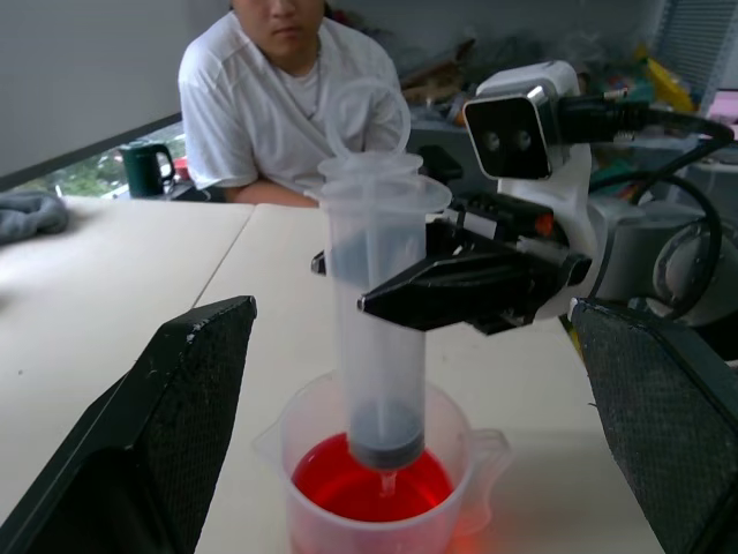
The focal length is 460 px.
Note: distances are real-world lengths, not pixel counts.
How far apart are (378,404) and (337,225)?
82 mm

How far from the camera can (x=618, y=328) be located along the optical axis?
83mm

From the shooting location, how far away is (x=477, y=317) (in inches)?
7.21

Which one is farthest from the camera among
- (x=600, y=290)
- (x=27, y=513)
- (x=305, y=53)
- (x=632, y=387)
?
(x=305, y=53)

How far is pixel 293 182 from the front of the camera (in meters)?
0.99

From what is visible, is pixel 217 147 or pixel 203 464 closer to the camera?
pixel 203 464

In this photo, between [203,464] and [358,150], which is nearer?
[203,464]

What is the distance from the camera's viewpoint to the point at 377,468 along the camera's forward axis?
214 millimetres

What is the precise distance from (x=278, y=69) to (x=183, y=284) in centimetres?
56.1

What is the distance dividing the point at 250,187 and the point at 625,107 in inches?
34.76

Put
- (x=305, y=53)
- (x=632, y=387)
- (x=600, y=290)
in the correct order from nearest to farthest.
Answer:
(x=632, y=387) < (x=600, y=290) < (x=305, y=53)

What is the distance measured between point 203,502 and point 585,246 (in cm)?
19.3

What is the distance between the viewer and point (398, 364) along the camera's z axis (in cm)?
18.6

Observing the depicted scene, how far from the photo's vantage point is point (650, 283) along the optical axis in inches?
10.29

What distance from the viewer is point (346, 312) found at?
0.18 m

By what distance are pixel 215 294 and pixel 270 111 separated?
0.54m

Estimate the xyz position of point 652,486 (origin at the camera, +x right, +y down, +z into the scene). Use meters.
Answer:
(0.046, 0.034, 0.073)

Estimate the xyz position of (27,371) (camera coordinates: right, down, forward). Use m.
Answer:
(-0.283, 0.076, 0.370)

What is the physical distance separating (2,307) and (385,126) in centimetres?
77.9

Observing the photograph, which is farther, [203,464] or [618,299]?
[618,299]

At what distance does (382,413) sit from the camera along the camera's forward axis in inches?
7.83

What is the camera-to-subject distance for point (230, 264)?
0.54 metres

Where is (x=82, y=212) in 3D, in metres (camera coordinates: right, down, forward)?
(-0.415, -0.095, 0.649)
